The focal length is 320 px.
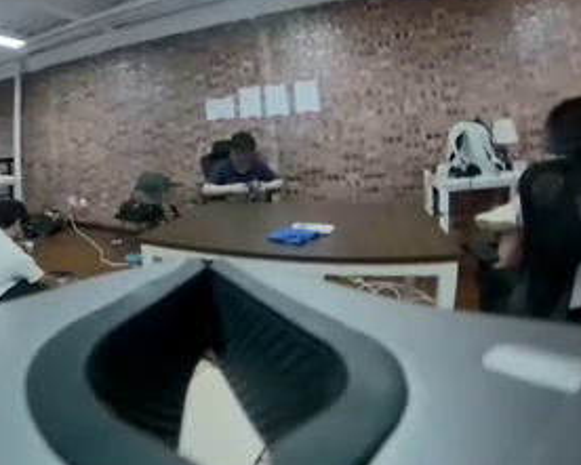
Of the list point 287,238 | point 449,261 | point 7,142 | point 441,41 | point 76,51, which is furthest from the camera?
point 7,142

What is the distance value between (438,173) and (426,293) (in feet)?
2.746

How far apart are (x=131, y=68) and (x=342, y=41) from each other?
7.513ft

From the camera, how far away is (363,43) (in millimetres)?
2519

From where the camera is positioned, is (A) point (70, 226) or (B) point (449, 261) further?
(A) point (70, 226)

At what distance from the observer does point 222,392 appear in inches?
19.65

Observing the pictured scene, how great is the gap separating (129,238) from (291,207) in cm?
236.2

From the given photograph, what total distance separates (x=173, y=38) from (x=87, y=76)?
131.5 centimetres

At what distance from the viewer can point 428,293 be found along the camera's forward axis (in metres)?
2.420

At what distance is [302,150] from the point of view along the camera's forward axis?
2.874 m

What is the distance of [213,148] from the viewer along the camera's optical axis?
271.7cm

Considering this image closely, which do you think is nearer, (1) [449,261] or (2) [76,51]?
(1) [449,261]

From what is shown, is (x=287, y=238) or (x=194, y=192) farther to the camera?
(x=194, y=192)

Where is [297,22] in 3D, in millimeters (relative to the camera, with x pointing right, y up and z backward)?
(161, 1869, -2521)

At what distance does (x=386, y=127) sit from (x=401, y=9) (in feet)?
3.471

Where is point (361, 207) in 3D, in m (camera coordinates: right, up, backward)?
(0.343, 0.113, -1.629)

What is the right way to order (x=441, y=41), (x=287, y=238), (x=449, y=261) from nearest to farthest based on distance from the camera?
(x=449, y=261), (x=287, y=238), (x=441, y=41)

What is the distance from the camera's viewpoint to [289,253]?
108.6 cm

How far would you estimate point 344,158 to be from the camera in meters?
2.848

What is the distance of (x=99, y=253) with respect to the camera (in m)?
2.844

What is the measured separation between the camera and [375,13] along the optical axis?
7.934 ft

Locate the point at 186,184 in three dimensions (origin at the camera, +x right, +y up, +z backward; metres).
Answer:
(-1.039, 0.454, -3.130)

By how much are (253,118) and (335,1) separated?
135.1 centimetres
